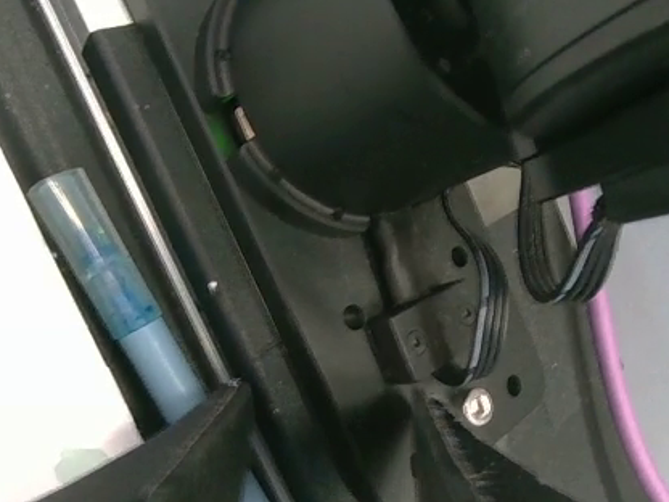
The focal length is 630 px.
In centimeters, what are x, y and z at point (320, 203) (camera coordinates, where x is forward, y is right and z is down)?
(14.1, -0.3, -1.0)

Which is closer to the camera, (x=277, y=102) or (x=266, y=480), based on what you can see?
(x=277, y=102)

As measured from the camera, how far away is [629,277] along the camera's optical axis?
22.6 cm

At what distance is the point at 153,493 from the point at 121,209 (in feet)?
0.262

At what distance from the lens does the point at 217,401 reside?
0.415 feet

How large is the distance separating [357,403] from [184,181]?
0.064 m

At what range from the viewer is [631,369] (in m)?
0.216

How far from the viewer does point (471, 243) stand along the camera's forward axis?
0.543ft

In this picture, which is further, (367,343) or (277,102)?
(367,343)

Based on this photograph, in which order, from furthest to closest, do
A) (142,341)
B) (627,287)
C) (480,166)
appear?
(627,287) > (142,341) > (480,166)

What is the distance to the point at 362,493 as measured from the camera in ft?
0.478

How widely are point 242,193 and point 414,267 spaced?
4.6 cm

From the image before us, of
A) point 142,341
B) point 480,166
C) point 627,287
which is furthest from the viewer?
point 627,287

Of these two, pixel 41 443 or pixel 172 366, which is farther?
pixel 172 366

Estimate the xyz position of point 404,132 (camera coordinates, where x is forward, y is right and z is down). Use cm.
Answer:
(11.1, 1.2, -2.0)

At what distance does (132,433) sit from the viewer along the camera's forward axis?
0.422 feet

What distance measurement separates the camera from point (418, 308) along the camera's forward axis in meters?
0.150

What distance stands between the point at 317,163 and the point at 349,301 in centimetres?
3.7

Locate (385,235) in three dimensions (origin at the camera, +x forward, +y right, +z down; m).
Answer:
(0.152, 0.012, -0.004)

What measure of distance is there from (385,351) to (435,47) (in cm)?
7.4

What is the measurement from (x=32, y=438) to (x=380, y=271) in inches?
3.27

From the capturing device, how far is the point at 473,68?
0.101 meters

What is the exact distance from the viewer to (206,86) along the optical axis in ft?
0.450
